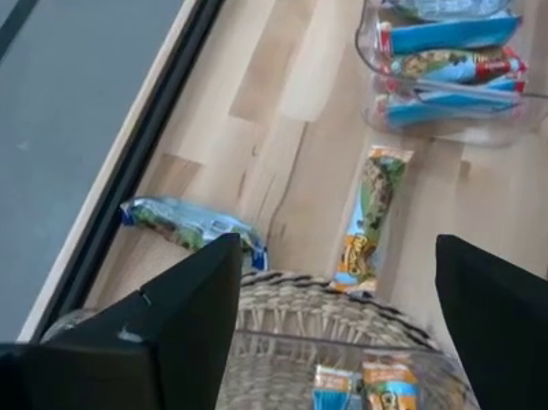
What is the projected distance from the fingertips to the blue bar @ (x=192, y=221) along the approach direction?
Answer:
236 millimetres
Is the multicoloured bar @ (x=372, y=221) positioned less than 100 millimetres from the arm's fingertips? True or false?
Answer:
false
The blue bar @ (x=192, y=221), relative to the gripper: left side or right side?
Answer:
left
